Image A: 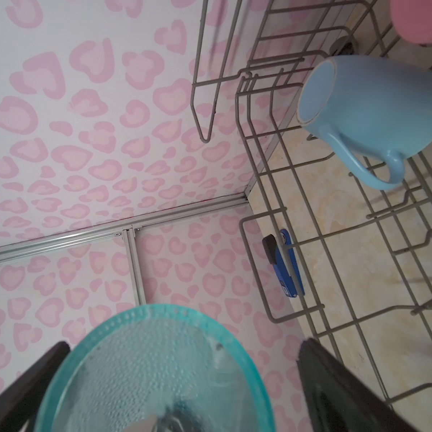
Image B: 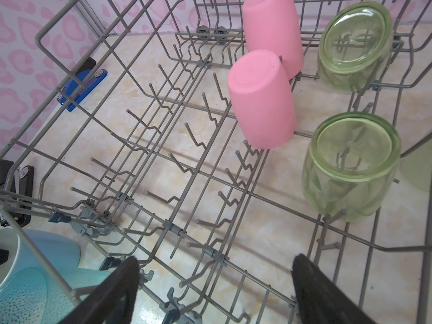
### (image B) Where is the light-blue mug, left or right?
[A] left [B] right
[A]

